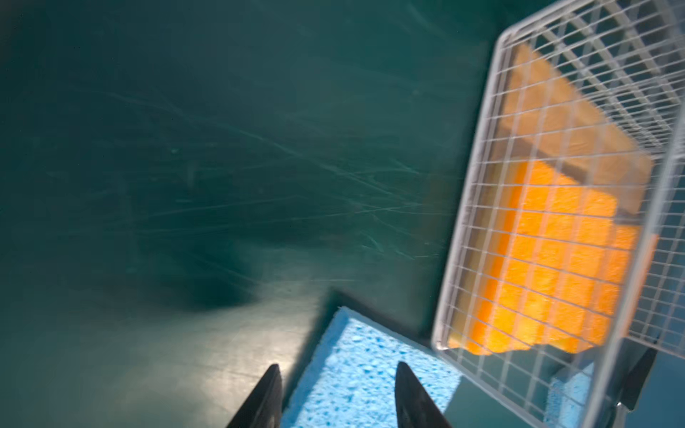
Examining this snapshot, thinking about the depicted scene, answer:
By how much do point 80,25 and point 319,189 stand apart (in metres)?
0.093

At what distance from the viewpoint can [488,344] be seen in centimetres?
14.9

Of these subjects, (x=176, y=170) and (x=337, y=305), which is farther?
(x=337, y=305)

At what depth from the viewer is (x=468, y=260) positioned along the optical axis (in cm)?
15.5

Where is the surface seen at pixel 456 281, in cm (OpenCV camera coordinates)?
(7.8, 3.3, 15.9)

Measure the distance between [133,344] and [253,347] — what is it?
0.157ft

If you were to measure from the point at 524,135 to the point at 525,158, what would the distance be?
18mm

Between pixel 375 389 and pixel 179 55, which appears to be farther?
pixel 375 389

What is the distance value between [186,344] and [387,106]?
143 millimetres

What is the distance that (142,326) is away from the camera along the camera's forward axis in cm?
9.6

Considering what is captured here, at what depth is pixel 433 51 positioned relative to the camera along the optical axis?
131 mm

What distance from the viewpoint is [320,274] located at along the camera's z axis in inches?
5.00

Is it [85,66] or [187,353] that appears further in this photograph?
[187,353]

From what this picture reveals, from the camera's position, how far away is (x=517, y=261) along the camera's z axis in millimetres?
149

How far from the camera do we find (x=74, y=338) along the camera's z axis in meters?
0.088

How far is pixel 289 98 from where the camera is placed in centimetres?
10.4

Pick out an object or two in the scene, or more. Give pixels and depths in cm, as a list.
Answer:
- shelf (519, 222): 14.5 cm

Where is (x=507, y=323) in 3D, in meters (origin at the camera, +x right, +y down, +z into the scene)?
(0.109, 0.057, 0.154)
